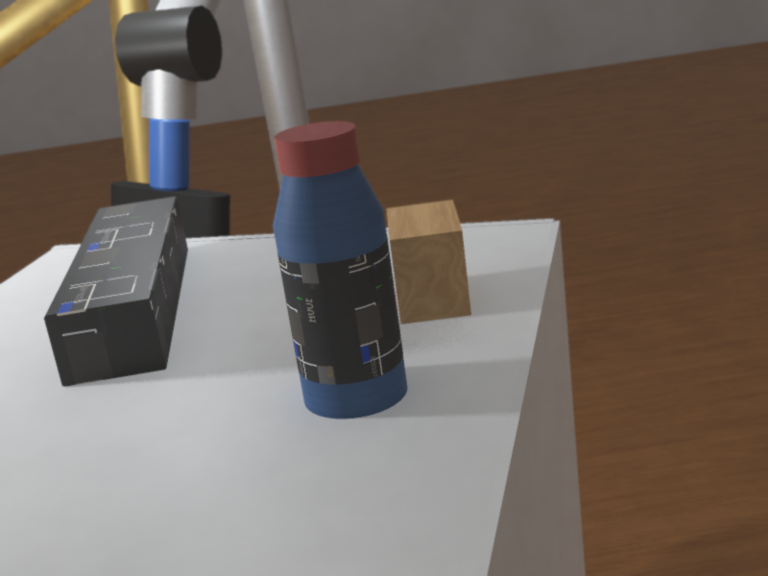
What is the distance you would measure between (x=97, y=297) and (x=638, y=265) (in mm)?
1706

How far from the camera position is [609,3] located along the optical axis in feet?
13.07

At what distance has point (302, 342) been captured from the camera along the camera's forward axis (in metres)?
0.39

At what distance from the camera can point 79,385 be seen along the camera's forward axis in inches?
18.11

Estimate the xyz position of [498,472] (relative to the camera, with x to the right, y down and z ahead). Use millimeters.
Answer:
(39, 62, 348)

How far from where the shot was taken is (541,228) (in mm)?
576

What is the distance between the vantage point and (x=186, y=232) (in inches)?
41.04

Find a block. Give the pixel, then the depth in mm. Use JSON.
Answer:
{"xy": [428, 262], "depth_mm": 466}

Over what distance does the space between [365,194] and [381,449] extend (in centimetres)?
9.3

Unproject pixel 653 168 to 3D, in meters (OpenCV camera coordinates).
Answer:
(0.694, -0.308, 2.657)

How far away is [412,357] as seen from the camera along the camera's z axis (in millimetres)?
442

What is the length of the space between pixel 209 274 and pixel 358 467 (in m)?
0.24

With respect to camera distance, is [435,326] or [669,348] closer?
[435,326]

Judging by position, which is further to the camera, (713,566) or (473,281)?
(713,566)

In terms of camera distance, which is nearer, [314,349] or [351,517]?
[351,517]

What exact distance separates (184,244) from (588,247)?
65.47 inches

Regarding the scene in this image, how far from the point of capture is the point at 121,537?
341mm

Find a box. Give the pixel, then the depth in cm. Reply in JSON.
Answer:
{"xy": [120, 294], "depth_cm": 46.1}

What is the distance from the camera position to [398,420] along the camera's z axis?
0.39 metres
